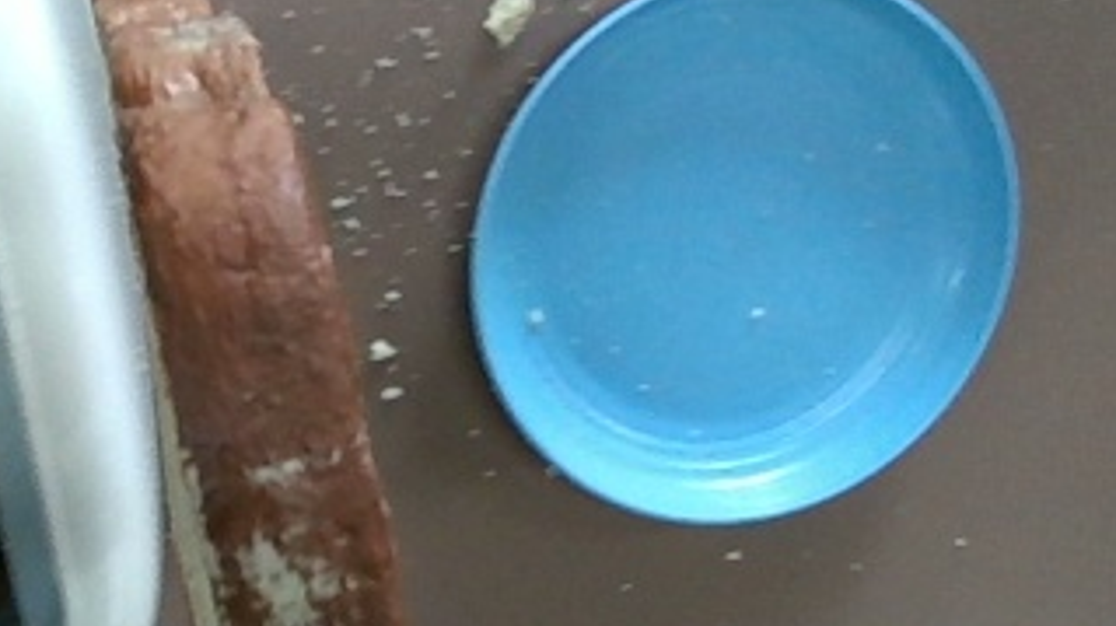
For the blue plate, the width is 0.20m.
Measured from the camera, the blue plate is 0.48m away.
